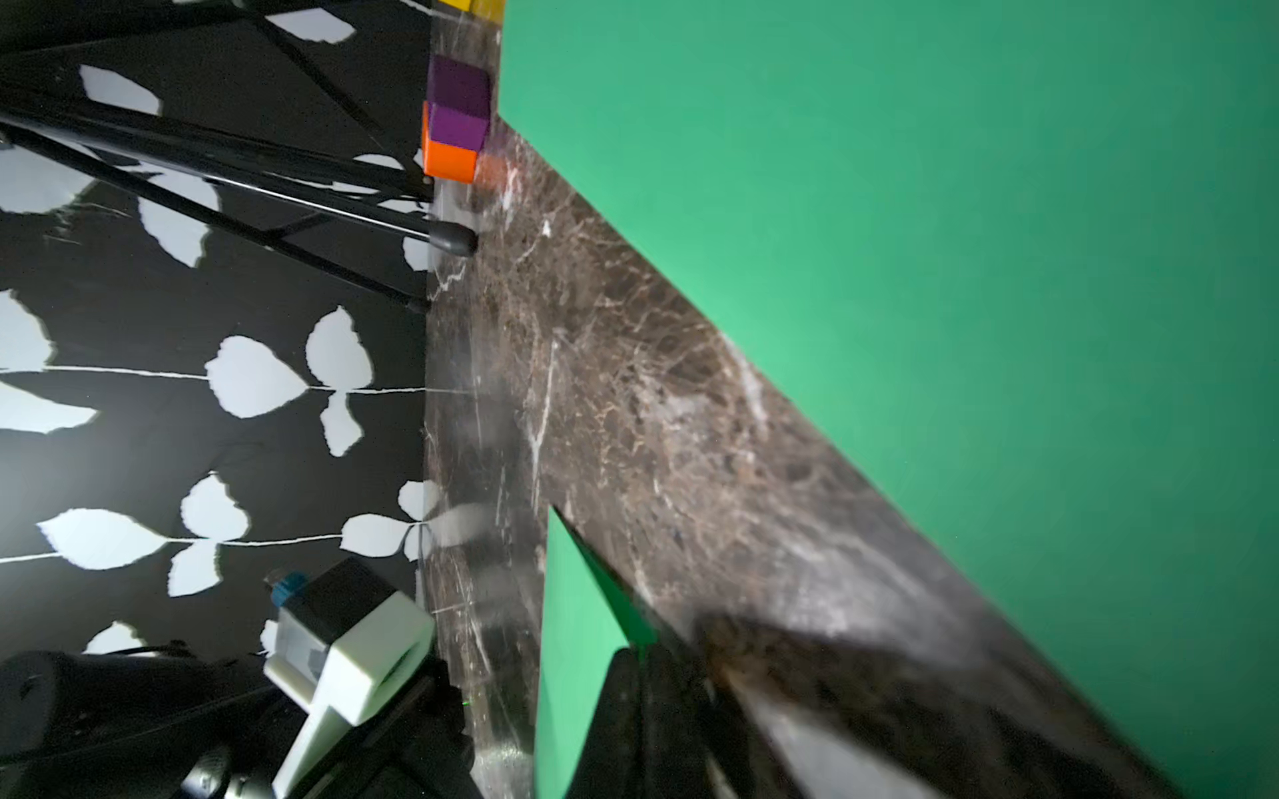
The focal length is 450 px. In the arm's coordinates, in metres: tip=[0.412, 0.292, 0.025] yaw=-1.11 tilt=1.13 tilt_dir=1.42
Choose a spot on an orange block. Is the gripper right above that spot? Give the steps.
Orange block: pixel (446, 162)
Spot straight below the gripper: (677, 654)
Gap right in the image ~ -0.197 m
Gap up in the image ~ 0.205 m
Image right, in the arm's axes = (cos(yaw), sin(yaw)) = (cos(-1.11), sin(-1.11)) = (0.445, -0.896)
Image up, in the arm's axes = (-sin(yaw), cos(yaw)) = (0.896, 0.445)
Move = gap right * image right + gap up * image up = -0.197 * (0.445, -0.896) + 0.205 * (0.896, 0.445) = (0.096, 0.268) m
New position = tip + move = (0.412, 0.292) + (0.096, 0.268) = (0.508, 0.560) m
Distance to move = sqrt(0.096**2 + 0.268**2) = 0.285 m
Lined up (within 0.02 m)? 0.285 >= 0.02, so no
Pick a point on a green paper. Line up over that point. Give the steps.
Green paper: pixel (956, 201)
Spot straight below the gripper: (677, 654)
Gap right in the image ~ 0.063 m
Gap up in the image ~ 0.067 m
Image right, in the arm's axes = (cos(yaw), sin(yaw)) = (cos(-1.11), sin(-1.11)) = (0.445, -0.896)
Image up, in the arm's axes = (-sin(yaw), cos(yaw)) = (0.896, 0.445)
Move = gap right * image right + gap up * image up = 0.063 * (0.445, -0.896) + 0.067 * (0.896, 0.445) = (0.088, -0.027) m
New position = tip + move = (0.412, 0.292) + (0.088, -0.027) = (0.500, 0.265) m
Distance to move = sqrt(0.088**2 + (-0.027)**2) = 0.092 m
Lined up before moving (within 0.02 m)? 0.092 >= 0.02, so no
